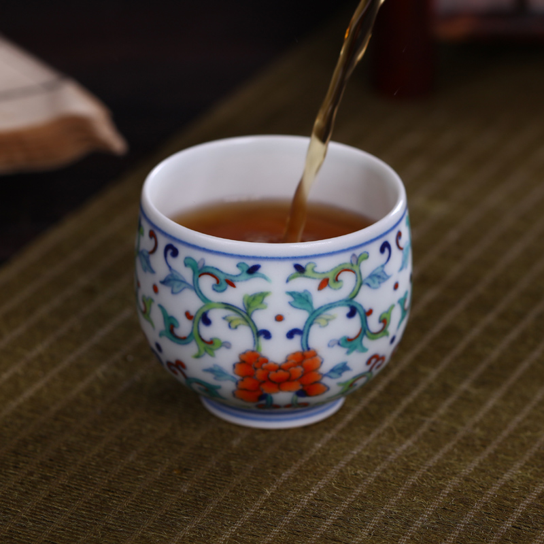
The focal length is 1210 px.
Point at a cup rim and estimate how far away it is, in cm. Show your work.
Location: (266, 247)
Opposite edges: (140, 210), (405, 214)
Size in the image = √((405 - 140)² + (214 - 210)²) = 265 px
Real size ≈ 6.3 cm
Distance from the camera = focal length · real size / size in the image = 1210 · 6.3 / 265 = 28.8 cm
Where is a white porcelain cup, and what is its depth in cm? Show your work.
Location: (272, 291)
Opposite edges: (217, 142), (325, 415)
Size in the image = √((325 - 217)² + (415 - 142)²) = 294 px
Real size ≈ 7.2 cm
Distance from the camera = focal length · real size / size in the image = 1210 · 7.2 / 294 = 29.6 cm
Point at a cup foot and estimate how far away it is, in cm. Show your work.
Location: (273, 415)
Opposite edges: (205, 406), (339, 409)
Size in the image = √((339 - 205)² + (409 - 406)²) = 134 px
Real size ≈ 3.6 cm
Distance from the camera = focal length · real size / size in the image = 1210 · 3.6 / 134 = 32.5 cm
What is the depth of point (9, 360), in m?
0.35
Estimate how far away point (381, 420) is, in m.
0.33
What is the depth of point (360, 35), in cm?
30.3
